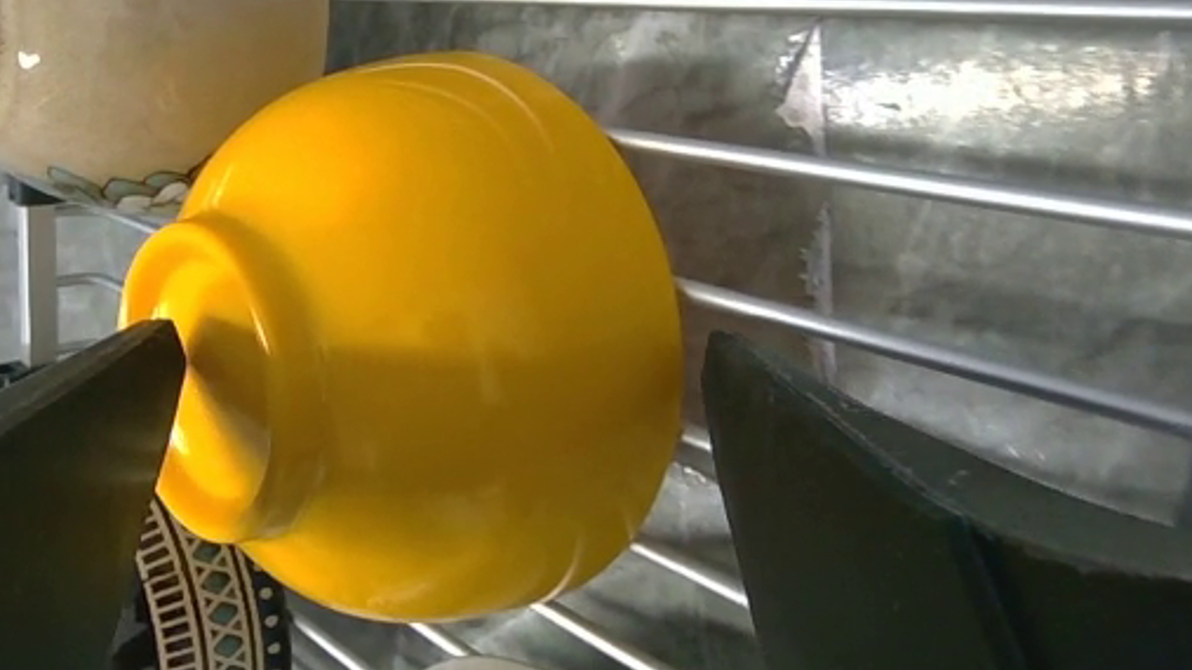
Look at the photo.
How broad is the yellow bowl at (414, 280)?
roughly 8.2 cm
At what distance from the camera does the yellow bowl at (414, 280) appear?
roughly 13.7 cm
